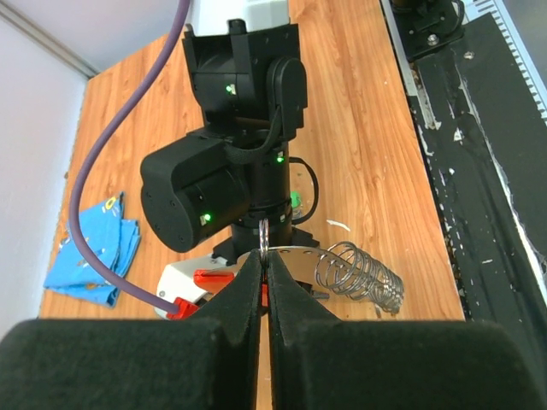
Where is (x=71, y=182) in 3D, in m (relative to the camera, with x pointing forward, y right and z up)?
(0.802, -0.447, 0.050)

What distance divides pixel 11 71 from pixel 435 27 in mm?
837

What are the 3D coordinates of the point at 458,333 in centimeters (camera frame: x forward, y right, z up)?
(3.4, 1.7, -1.2)

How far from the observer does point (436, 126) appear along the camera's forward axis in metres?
0.43

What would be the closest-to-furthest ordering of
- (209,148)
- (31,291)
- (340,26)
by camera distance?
(209,148)
(340,26)
(31,291)

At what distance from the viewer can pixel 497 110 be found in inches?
15.98

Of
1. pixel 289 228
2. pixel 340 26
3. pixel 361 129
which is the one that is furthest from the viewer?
pixel 340 26

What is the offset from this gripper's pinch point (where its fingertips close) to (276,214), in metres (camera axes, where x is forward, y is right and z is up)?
(0.162, 0.006, 0.012)

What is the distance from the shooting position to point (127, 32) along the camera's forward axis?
0.88m

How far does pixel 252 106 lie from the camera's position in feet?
0.85

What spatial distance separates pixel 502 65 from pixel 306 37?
29.4cm

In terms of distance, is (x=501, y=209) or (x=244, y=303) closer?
(x=244, y=303)

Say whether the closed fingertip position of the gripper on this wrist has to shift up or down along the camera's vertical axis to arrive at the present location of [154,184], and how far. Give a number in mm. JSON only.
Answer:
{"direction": "up", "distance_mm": 34}

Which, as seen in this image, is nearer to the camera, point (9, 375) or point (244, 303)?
point (9, 375)

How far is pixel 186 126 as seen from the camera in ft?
2.17

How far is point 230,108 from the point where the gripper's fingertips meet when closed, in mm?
158

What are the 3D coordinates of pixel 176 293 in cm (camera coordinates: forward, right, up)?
(29.7, -7.9, -7.2)

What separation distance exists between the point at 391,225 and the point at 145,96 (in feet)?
1.93

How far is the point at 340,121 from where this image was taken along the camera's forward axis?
505 millimetres

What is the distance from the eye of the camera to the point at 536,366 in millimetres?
313

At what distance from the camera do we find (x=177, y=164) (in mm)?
234

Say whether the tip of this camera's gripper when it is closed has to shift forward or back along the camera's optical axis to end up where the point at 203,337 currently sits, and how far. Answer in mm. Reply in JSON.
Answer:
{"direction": "back", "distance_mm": 114}

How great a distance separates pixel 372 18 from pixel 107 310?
24.11 inches

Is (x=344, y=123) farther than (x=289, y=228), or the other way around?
(x=344, y=123)

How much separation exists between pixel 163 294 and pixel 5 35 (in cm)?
82.4

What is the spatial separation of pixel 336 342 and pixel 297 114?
252 millimetres

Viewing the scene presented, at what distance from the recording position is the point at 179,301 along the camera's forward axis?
28.4cm
